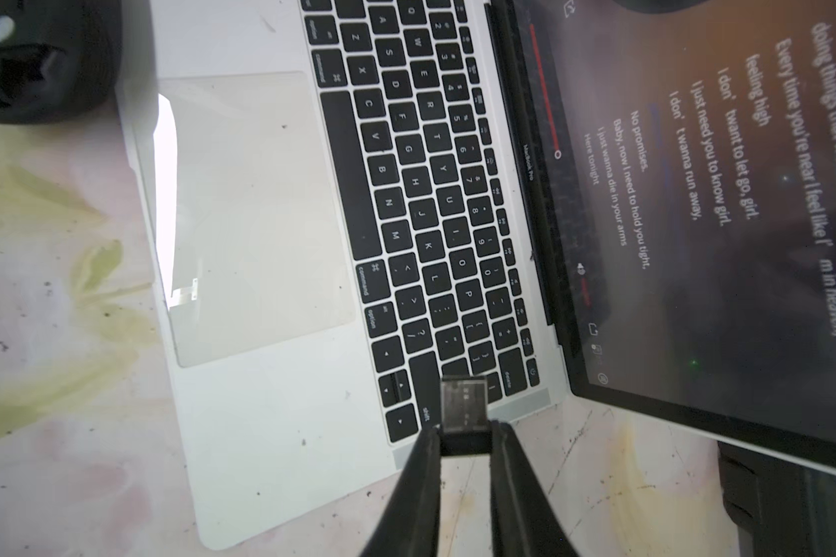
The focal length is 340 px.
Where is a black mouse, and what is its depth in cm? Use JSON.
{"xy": [73, 24], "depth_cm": 14.7}
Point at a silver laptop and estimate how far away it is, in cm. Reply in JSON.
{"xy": [425, 144], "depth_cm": 21.4}
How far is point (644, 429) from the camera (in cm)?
25.7
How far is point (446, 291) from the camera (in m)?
0.21
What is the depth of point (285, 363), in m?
0.18
